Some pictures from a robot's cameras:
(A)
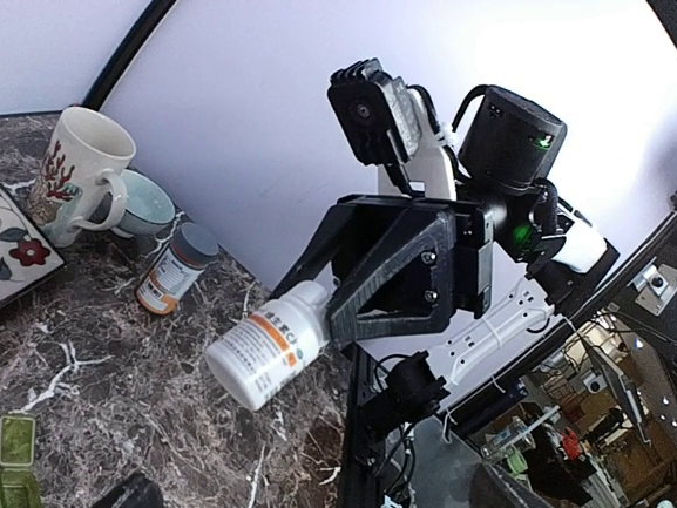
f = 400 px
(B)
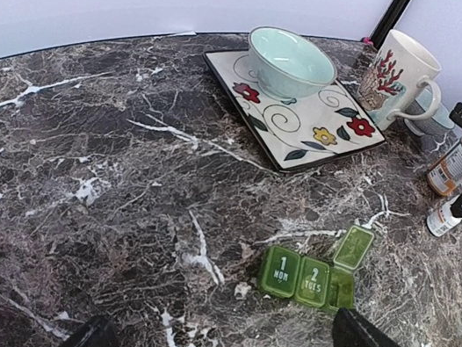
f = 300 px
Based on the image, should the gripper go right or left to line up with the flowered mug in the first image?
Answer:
left
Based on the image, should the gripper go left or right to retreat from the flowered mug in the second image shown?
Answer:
left
